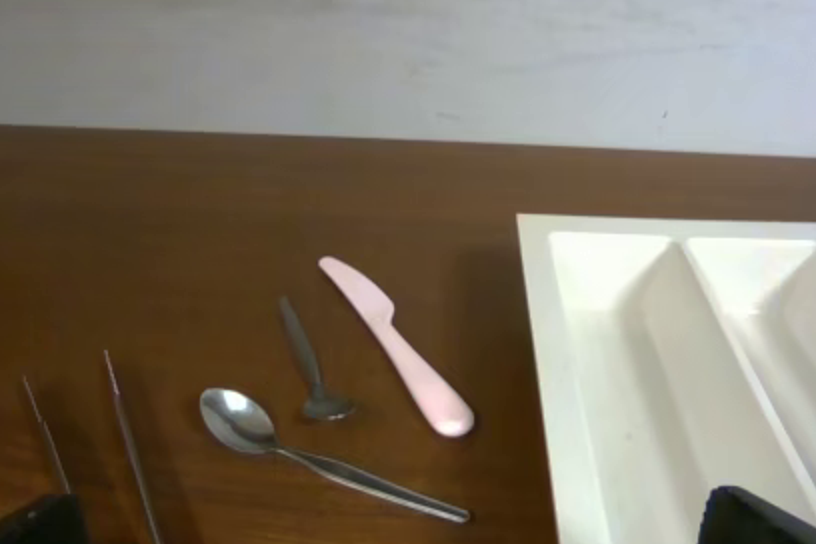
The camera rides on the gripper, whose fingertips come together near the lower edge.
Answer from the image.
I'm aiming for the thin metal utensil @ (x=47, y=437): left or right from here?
Left
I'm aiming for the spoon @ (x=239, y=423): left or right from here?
Left
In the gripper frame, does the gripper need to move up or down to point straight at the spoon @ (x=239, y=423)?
Down
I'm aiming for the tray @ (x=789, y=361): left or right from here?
Right
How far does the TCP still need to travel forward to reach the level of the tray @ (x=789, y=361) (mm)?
Around 237 mm
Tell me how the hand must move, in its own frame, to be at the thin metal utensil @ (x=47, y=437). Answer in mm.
Left by 176 mm, down by 133 mm, forward by 187 mm
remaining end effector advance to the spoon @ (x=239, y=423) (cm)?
Around 19.5 cm
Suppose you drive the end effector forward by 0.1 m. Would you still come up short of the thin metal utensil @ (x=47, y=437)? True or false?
True
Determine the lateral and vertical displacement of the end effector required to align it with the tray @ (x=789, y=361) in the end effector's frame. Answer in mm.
Right by 218 mm, down by 119 mm
